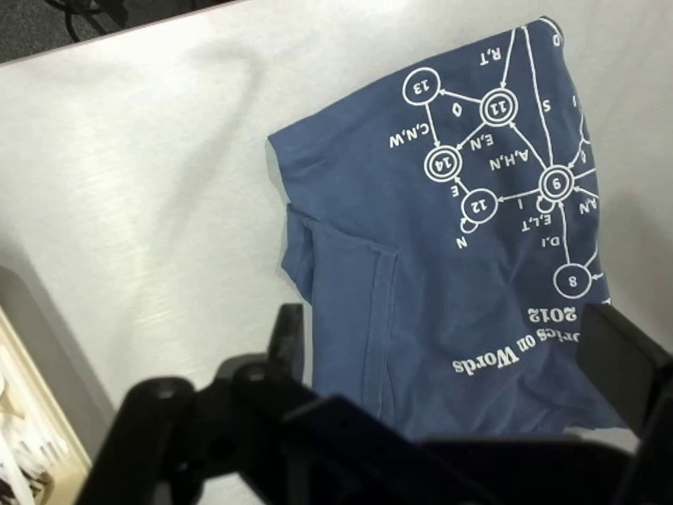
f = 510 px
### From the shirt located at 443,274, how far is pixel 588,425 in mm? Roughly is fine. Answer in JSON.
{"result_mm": 186}

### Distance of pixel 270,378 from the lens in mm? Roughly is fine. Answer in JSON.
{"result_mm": 113}

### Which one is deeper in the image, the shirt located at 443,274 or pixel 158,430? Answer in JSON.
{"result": "shirt located at 443,274"}

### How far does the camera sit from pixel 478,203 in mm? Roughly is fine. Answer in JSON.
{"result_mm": 392}

